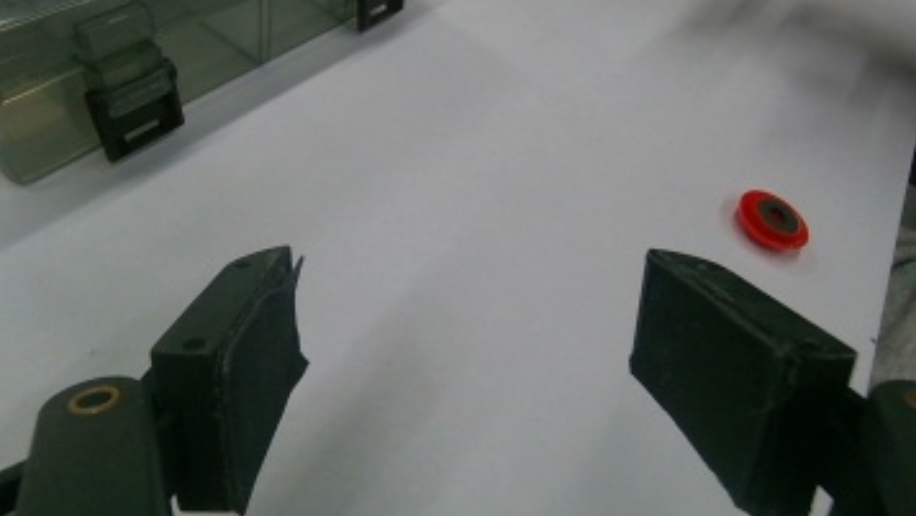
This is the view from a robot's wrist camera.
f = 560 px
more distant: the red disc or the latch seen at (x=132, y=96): the red disc
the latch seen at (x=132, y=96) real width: 2.6 cm
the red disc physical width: 2.7 cm
